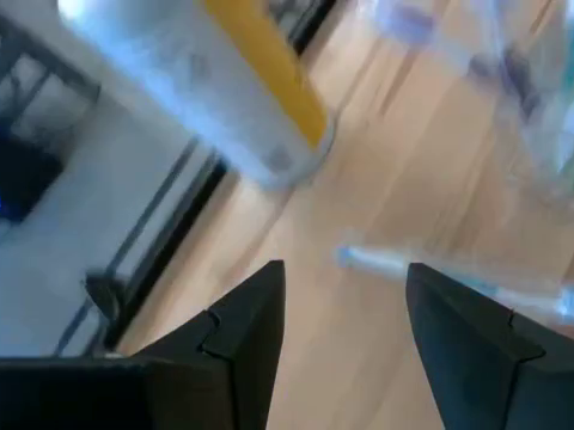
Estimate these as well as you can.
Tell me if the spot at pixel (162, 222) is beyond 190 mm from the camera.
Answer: Yes.
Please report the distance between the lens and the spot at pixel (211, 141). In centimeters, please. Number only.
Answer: 31.2
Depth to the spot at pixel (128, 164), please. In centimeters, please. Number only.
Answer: 225.6
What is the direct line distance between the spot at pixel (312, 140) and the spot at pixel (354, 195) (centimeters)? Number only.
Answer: 6.3
